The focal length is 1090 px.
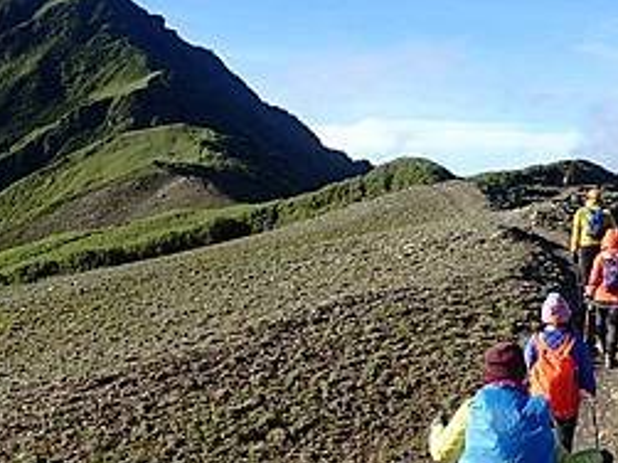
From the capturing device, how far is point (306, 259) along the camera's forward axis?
159 ft

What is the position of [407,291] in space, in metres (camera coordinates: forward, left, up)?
(37.46, -3.29, -2.07)

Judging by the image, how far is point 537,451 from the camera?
39.2 ft

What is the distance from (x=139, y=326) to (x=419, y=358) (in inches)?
519

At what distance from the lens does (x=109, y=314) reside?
144ft

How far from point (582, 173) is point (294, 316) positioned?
136ft

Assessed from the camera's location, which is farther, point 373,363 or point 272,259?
point 272,259

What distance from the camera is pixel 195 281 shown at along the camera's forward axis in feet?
157

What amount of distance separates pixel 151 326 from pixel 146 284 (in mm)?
8951

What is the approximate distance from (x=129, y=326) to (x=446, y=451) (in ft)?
97.6

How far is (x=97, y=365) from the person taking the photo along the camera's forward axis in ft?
118

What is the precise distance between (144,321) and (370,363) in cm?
1263

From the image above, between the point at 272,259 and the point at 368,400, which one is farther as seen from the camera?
the point at 272,259

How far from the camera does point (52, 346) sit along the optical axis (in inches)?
1603

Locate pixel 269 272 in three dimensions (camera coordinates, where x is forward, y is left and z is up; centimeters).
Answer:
(4735, 173, -178)

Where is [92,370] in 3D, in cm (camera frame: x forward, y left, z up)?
(3530, 712, -458)

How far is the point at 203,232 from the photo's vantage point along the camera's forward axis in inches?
2852

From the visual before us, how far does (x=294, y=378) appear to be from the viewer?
1244 inches

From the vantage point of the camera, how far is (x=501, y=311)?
34.5 m

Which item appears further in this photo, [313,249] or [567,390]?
[313,249]

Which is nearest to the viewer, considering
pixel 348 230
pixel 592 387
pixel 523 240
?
pixel 592 387

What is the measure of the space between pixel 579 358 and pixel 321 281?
2593 centimetres

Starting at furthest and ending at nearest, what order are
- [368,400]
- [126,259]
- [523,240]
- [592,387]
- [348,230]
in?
[126,259] → [348,230] → [523,240] → [368,400] → [592,387]
